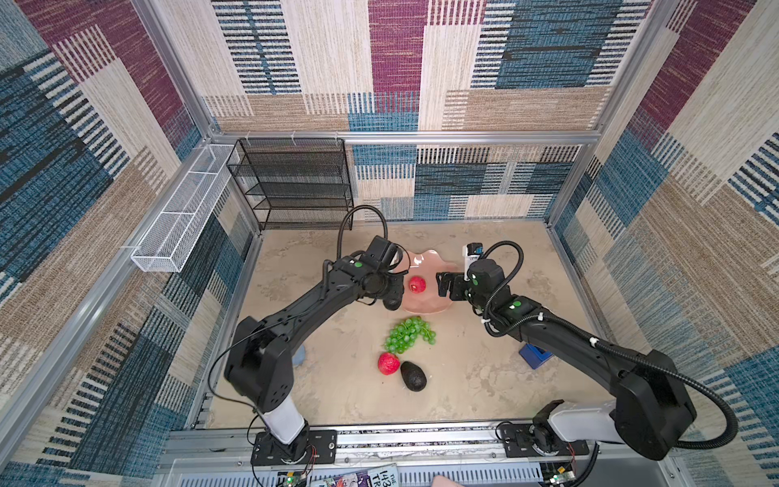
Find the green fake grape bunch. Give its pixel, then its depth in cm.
(404, 334), 89.0 cm
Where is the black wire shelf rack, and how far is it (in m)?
(287, 187), 1.141 m
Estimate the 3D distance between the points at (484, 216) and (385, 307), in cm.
65.5
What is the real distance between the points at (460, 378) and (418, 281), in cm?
31.1
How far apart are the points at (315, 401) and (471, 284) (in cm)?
51.3
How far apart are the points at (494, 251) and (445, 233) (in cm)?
48.3
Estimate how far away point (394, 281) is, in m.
0.773
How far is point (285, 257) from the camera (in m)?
1.144
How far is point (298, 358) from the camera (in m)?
0.874
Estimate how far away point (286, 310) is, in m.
0.506
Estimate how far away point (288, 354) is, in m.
0.453
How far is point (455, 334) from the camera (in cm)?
93.3
